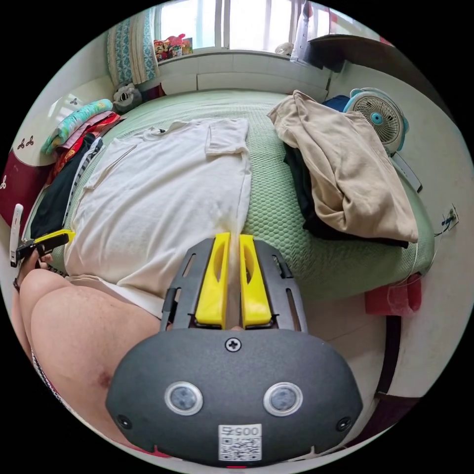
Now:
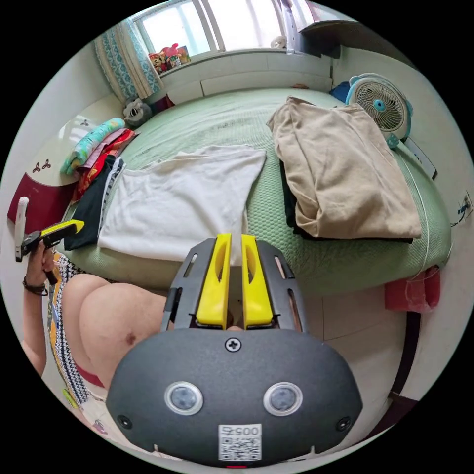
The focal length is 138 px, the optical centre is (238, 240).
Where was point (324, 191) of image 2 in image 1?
[345, 181]
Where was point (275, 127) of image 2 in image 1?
[279, 118]
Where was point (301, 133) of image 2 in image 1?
[311, 125]
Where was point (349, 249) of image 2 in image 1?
[355, 250]
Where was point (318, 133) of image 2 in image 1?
[328, 128]
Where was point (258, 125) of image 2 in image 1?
[255, 119]
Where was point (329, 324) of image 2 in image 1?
[312, 329]
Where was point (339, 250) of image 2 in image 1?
[347, 250]
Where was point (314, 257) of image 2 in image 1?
[322, 258]
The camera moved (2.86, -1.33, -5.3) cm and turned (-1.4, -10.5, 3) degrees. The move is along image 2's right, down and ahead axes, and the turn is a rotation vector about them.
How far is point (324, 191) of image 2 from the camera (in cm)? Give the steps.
In image 1: (345, 181)
Lens distortion: too large to triangulate
Depth ≈ 14.6 cm
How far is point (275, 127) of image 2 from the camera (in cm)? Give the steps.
In image 1: (279, 118)
Lens distortion: too large to triangulate
Depth ≈ 25.2 cm
